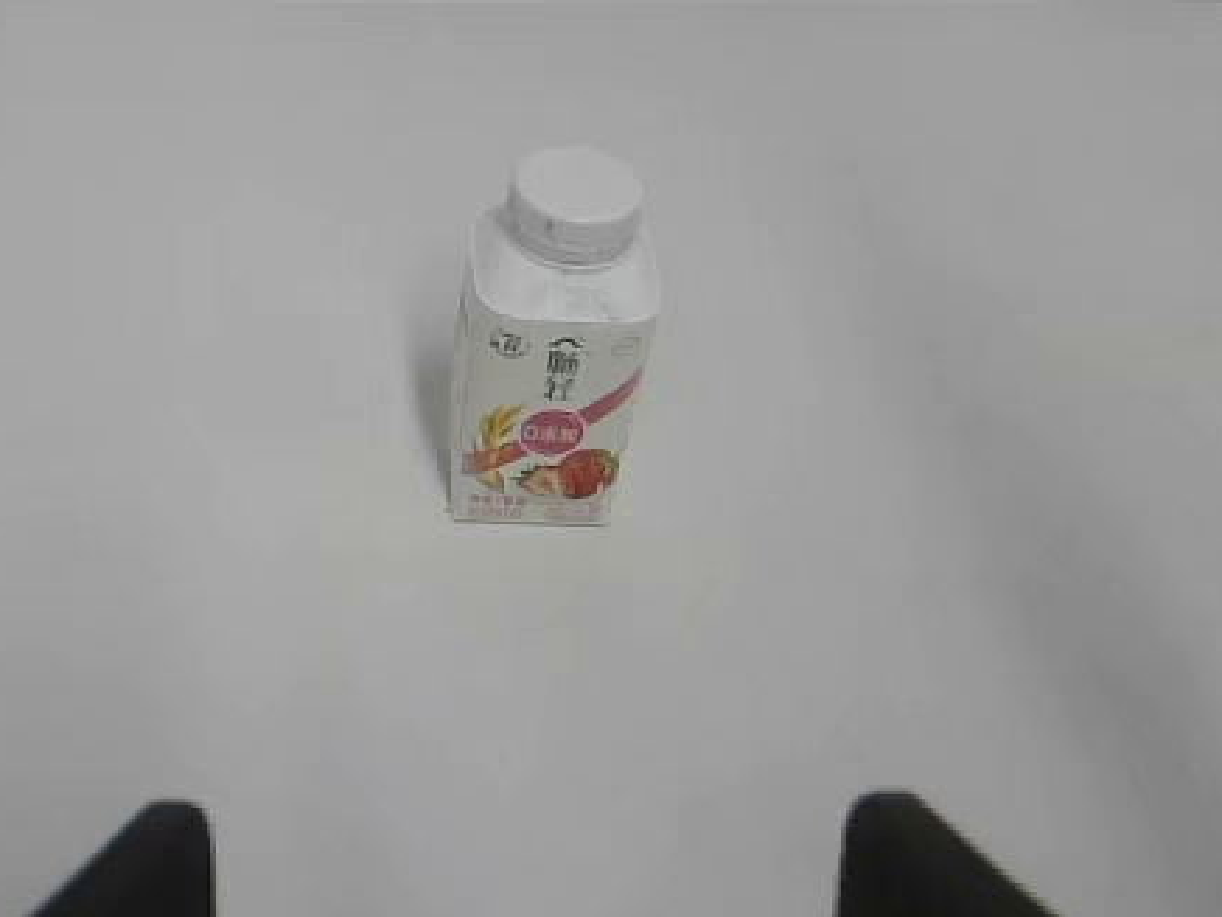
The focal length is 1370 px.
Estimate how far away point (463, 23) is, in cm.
68.0
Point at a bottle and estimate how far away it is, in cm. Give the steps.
Pixel: (553, 394)
Edge pixels: (529, 522), (582, 150)
Apparent size = sqrt((582 - 529)^2 + (522 - 150)^2) = 376 px
Real size ≈ 12.4 cm
Depth = focal length * real size / apparent size = 1370 * 12.4 / 376 = 45.2 cm
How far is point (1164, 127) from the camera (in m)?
0.675
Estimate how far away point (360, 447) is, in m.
0.485
